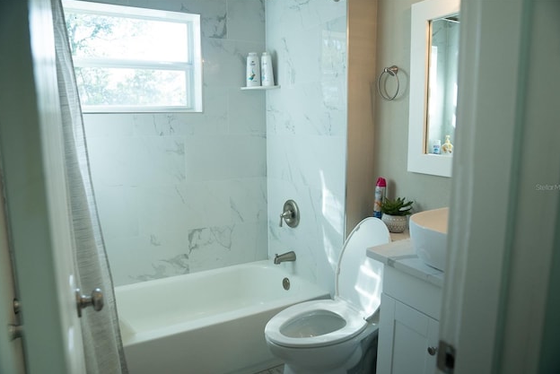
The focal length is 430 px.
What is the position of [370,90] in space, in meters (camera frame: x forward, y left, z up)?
(2.34, -0.49, 0.53)

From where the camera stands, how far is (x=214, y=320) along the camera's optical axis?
7.57ft

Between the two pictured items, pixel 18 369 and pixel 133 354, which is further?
pixel 133 354

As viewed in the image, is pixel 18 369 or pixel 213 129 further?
pixel 213 129

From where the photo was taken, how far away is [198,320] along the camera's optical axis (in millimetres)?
2333

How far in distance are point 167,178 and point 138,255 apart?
1.78ft

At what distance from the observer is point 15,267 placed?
70 cm

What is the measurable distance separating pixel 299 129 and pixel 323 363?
141cm

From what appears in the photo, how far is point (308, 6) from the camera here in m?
2.53

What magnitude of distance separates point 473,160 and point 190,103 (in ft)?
8.29

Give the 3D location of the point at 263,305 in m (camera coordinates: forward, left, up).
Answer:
(2.49, 0.10, -0.69)

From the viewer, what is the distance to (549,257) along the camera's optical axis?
2.34 feet

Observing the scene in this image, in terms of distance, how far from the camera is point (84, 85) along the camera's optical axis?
8.71ft

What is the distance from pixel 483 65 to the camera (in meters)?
0.66

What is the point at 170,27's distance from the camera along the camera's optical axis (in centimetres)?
287

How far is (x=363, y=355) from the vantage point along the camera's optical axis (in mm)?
2056

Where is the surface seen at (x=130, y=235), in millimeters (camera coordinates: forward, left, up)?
(2766, 967, -314)

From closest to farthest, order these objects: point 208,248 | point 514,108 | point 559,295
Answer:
point 514,108 → point 559,295 → point 208,248

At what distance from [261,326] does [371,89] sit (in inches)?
57.8

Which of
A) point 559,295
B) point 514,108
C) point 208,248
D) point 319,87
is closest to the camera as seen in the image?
point 514,108

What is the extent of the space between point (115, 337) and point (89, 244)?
0.46m

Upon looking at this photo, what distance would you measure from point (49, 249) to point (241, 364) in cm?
193
